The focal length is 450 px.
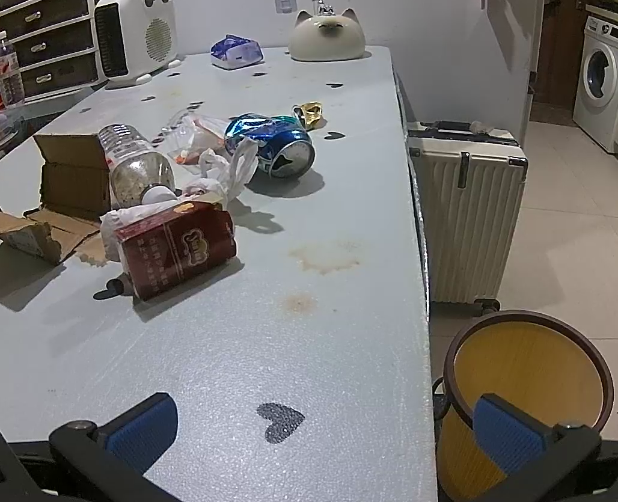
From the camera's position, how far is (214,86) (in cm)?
84.1

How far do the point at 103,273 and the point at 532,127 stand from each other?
114.83 inches

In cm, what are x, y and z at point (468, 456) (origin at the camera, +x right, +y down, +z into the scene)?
(21.9, 27.8, 54.2)

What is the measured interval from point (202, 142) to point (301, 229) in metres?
0.224

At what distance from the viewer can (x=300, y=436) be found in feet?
0.752

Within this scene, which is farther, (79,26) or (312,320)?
(79,26)

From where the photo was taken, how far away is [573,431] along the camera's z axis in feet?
0.272

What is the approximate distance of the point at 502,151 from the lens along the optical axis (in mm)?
1032

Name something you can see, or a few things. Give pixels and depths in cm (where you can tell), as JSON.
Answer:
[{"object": "yellow bin", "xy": [525, 383], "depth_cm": 66.6}, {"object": "clear plastic bottle", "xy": [137, 166]}, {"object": "small gold wrapper", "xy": [312, 112], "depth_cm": 61.3}, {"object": "bench", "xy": [339, 353], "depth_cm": 27.8}, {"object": "crushed blue can", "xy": [282, 151], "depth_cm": 43.4}, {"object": "red carton", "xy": [177, 247], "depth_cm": 32.9}]

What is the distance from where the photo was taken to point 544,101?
2910 mm

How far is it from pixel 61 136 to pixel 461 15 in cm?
101.5

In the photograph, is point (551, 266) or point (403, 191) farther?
point (551, 266)

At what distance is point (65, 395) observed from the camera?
257 millimetres

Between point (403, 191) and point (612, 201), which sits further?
point (612, 201)

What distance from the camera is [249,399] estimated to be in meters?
0.253

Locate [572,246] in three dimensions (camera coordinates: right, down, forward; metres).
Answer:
(1.046, -0.037, 1.572)

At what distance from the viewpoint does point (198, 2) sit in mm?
1087

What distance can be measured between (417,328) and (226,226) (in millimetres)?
165
